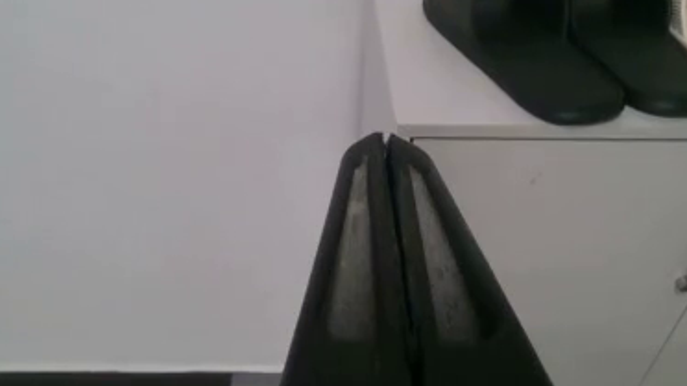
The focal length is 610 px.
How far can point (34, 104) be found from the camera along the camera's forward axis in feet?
1.732

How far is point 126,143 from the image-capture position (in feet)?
1.838

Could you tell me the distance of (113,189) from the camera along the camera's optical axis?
59.4 centimetres

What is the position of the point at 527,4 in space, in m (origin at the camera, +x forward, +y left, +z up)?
(0.360, -0.110, 0.114)

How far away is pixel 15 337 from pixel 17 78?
14.93 inches

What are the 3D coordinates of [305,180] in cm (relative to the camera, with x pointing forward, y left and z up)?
(59.6, 3.9, 1.3)

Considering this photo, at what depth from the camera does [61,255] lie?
648mm

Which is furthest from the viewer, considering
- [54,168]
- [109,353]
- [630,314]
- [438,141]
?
[109,353]

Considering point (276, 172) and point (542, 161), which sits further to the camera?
point (276, 172)

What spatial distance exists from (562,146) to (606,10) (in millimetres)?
130

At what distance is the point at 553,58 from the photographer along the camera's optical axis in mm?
327

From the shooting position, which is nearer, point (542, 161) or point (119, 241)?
point (542, 161)

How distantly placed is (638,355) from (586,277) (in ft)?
0.368

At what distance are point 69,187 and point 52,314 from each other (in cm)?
21.1

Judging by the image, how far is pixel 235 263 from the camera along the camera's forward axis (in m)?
0.668

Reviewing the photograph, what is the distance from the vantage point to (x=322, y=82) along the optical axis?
0.529 m

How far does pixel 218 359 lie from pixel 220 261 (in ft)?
0.615

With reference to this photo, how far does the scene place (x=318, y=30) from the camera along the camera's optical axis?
500 mm

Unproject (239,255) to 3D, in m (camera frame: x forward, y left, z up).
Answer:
(0.660, 0.116, -0.069)

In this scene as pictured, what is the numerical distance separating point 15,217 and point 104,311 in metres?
0.164

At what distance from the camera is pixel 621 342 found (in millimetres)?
424

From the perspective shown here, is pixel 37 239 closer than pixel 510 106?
No

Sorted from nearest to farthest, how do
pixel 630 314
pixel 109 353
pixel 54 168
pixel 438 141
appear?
pixel 438 141, pixel 630 314, pixel 54 168, pixel 109 353
